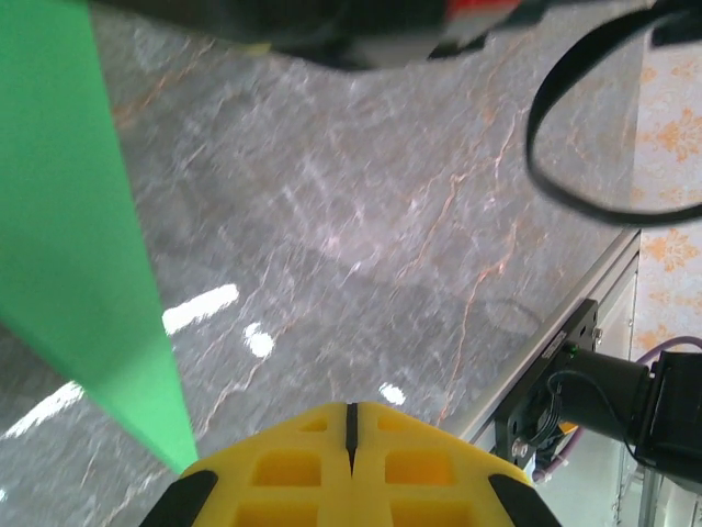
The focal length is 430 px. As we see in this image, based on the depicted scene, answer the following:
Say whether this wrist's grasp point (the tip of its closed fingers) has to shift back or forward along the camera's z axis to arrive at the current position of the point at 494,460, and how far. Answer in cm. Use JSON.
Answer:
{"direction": "back", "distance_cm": 2.7}

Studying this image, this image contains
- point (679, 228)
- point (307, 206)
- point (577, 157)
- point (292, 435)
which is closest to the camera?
point (292, 435)

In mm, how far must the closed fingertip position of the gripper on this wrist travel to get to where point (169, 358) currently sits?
58

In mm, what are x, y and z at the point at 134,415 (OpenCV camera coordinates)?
(-57, 41, 116)

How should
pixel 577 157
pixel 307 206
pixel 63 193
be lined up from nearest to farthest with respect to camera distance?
1. pixel 63 193
2. pixel 307 206
3. pixel 577 157

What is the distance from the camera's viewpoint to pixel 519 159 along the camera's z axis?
0.870 feet

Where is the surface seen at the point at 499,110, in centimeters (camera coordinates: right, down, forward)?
(8.5, -8.5, 23.8)

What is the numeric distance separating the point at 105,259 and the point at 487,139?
19.8 cm

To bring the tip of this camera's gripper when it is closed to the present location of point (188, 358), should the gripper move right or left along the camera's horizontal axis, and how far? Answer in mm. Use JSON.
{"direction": "left", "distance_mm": 47}

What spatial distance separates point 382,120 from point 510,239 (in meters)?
0.143

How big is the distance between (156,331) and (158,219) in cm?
3.0

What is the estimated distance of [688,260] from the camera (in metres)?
0.535

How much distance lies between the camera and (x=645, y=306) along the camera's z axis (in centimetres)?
58.6

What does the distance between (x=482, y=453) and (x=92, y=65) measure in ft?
0.369

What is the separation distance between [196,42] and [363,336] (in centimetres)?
12.1

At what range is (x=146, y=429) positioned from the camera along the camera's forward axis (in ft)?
0.391

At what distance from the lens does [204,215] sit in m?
0.122

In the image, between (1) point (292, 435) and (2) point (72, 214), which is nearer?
(1) point (292, 435)

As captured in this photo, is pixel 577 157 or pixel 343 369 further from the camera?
pixel 577 157

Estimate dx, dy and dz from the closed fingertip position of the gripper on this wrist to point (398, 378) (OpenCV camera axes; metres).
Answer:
(0.024, 0.019, 0.112)

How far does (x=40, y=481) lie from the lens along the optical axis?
0.102m

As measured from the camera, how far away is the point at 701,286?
1.753 ft

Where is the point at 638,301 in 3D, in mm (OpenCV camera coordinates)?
(404, 51, 589)

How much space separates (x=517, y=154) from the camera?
0.861ft

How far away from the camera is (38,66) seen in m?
0.089

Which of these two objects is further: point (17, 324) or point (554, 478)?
point (554, 478)

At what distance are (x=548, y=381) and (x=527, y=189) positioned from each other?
0.494ft
